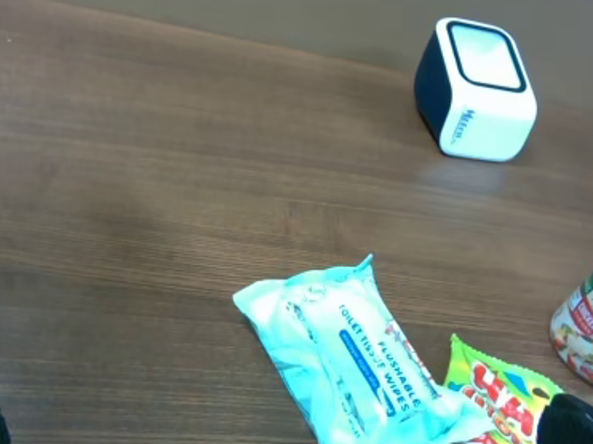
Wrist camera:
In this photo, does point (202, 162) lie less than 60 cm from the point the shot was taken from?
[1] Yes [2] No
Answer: [1]
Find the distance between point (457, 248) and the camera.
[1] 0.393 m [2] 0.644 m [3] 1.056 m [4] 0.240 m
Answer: [1]
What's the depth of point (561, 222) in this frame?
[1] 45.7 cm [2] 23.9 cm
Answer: [1]
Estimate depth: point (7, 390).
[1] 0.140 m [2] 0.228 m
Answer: [2]
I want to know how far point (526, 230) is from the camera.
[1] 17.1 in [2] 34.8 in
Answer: [1]
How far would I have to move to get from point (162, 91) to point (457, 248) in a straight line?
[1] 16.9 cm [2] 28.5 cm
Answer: [2]
